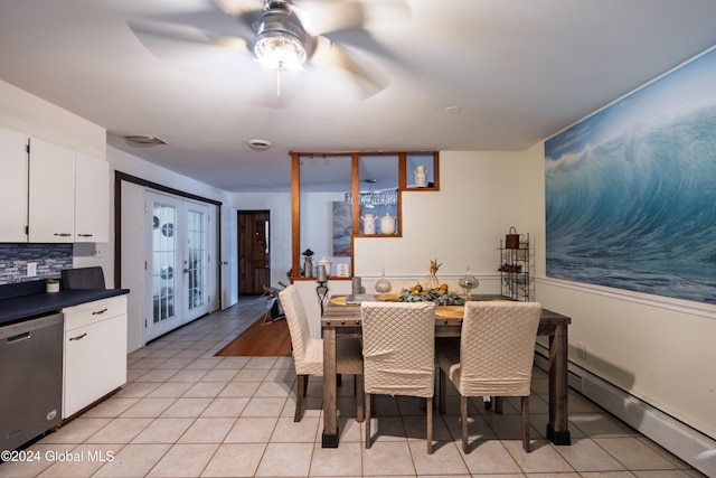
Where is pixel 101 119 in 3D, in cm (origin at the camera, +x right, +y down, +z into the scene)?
(-219, -102, 280)

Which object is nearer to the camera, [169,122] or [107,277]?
[169,122]

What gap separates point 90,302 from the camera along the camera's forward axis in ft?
8.13

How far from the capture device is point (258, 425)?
2367 millimetres

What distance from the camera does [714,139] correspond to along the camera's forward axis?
6.04 feet

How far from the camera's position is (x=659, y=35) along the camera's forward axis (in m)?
1.73

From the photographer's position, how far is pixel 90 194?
9.11 ft

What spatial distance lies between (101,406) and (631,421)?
3.99m

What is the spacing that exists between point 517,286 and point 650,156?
194 centimetres

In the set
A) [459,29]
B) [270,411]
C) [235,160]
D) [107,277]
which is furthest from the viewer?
[235,160]

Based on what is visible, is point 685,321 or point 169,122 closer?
point 685,321

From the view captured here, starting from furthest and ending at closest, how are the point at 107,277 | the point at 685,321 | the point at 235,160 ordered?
the point at 235,160 > the point at 107,277 > the point at 685,321

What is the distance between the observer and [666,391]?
83.4 inches

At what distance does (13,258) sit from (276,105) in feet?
7.42

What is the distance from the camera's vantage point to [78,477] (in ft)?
6.07

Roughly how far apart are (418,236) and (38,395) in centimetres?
346

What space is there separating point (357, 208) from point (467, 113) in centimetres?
165

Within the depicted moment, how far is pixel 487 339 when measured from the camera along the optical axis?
6.52 feet

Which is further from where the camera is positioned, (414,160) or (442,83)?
(414,160)

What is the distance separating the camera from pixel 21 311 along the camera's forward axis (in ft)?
6.43

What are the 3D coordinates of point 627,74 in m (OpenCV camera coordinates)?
(1.74, -1.07, 2.13)

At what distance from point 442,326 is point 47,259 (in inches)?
126

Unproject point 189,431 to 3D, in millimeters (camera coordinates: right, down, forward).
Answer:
(-1175, 1343, 2293)
